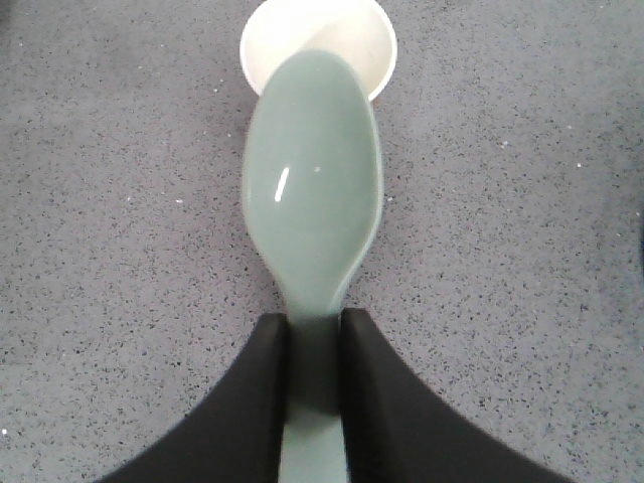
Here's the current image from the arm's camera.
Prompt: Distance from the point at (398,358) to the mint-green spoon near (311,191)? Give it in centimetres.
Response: The distance of the mint-green spoon near (311,191) from the point at (398,358) is about 7.5 cm.

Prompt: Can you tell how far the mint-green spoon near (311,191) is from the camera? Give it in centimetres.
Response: From the lens, the mint-green spoon near (311,191) is about 15.6 cm away.

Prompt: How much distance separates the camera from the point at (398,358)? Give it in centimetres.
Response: Measured from the camera, the point at (398,358) is 9.2 cm away.

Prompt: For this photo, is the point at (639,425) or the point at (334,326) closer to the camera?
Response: Comparing the point at (639,425) with the point at (334,326), the nearer to the camera is the point at (334,326).

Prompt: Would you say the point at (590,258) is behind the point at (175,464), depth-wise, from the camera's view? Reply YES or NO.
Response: YES.

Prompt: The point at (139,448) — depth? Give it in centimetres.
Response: The point at (139,448) sits 33.0 cm from the camera.

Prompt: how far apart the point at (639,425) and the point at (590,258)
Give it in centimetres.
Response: The distance from the point at (639,425) to the point at (590,258) is 11.3 cm.

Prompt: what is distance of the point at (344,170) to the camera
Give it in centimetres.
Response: In this image, the depth of the point at (344,170) is roughly 15.8 cm.

